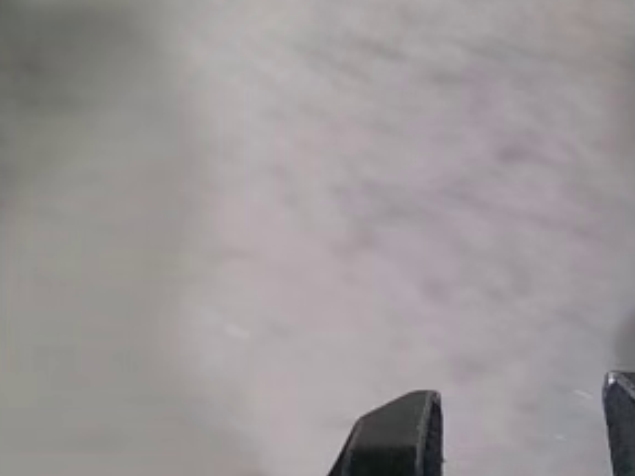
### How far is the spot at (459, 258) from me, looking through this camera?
About 6.2 inches

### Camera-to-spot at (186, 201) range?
About 7.3 inches

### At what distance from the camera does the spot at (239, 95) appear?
About 7.5 inches

